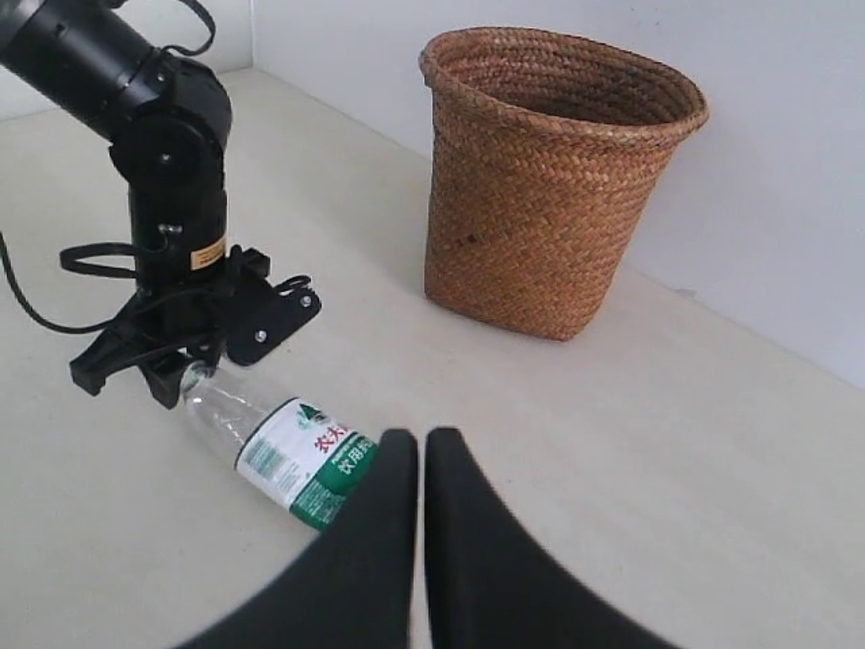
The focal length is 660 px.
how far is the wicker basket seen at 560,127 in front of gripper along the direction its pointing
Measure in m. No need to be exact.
Estimated 0.41 meters.
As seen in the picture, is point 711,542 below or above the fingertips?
In the picture, point 711,542 is below the fingertips.
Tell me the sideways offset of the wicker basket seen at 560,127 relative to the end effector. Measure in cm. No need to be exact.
Probably 10 centimeters to the right.
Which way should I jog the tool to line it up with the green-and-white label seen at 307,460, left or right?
Hmm, left.
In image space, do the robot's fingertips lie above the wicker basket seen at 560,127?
No.
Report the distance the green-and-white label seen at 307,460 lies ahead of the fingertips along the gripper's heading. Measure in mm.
Approx. 282 millimeters.
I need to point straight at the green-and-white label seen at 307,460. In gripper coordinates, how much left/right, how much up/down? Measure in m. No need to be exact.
You'd move 0.08 meters to the left and 0.19 meters down.
